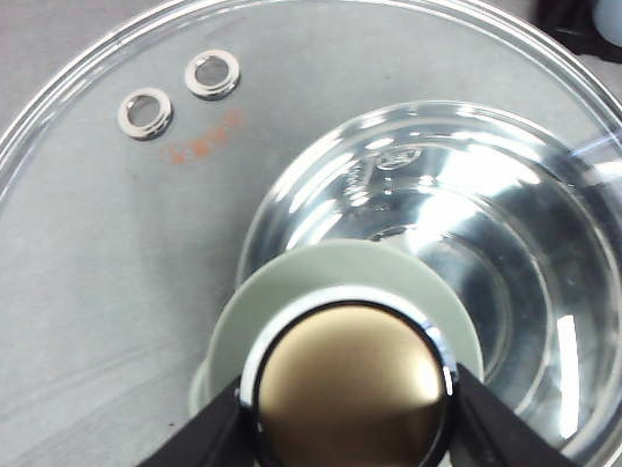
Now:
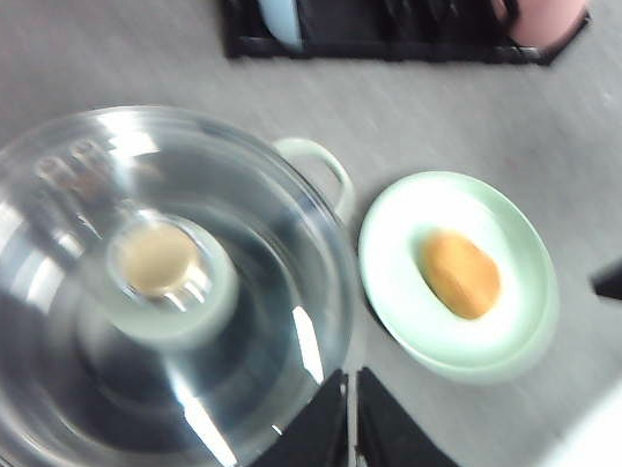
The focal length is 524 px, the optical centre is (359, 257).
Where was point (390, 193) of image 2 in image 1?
out of view
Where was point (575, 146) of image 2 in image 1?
out of view
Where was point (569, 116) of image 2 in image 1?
out of view
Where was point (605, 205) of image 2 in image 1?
out of view
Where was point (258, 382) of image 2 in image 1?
hidden
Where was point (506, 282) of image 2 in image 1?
out of view
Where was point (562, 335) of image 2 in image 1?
out of view
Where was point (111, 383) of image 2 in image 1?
hidden
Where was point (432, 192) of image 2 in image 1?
out of view
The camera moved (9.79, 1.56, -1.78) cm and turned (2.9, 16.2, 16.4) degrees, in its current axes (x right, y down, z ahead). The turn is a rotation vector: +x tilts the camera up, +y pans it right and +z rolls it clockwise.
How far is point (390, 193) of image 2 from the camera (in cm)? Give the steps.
Match in image 1: out of view, so can't triangulate
Depth ≈ 53.4 cm
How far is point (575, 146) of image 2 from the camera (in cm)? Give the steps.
Match in image 1: out of view, so can't triangulate
Depth ≈ 65.1 cm
